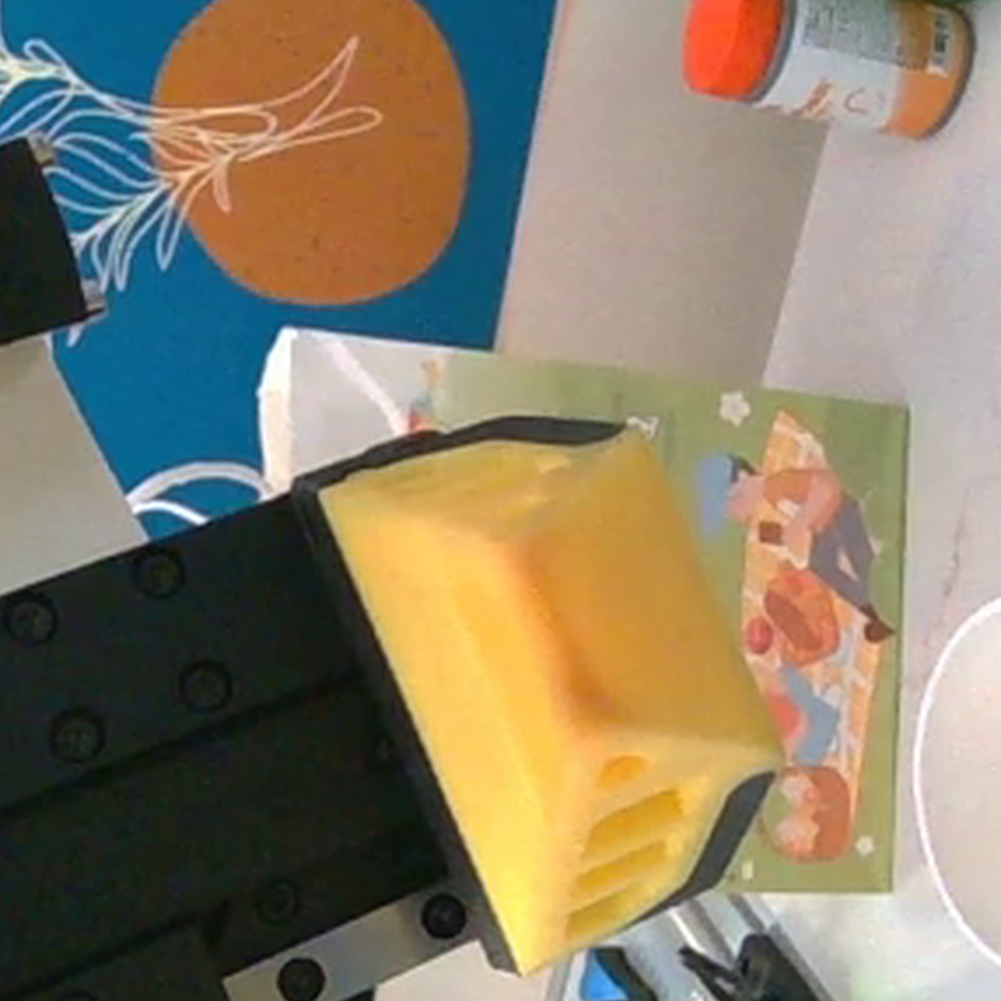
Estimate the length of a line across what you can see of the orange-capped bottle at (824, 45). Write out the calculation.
Real span ≈ 11.6 cm
Endpoints: (687, 20), (966, 72)
Span in the image = √((966 - 687)² + (72 - 20)²) = 284 px
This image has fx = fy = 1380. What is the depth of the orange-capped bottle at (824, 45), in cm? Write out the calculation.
Distance = focal length × real span / span in the image = 1380 × 11.6 / 284 = 56.4 cm
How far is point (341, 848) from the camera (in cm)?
17.0
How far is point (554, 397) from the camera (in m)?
0.54
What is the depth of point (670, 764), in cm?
10.6
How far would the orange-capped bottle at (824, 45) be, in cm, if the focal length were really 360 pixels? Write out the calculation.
Distance = focal length × real span / span in the image = 360 × 11.6 / 284 = 14.7 cm
